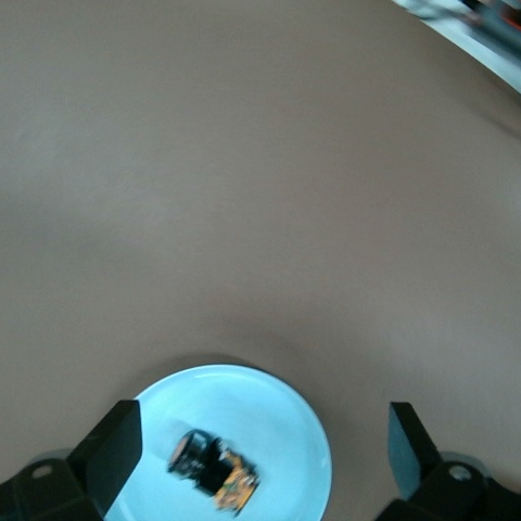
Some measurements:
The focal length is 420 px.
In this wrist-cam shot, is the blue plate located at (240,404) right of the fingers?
No
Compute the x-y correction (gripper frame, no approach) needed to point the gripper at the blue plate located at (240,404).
0.032 m to the left and 0.071 m down
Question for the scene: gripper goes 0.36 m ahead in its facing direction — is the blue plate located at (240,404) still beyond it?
No
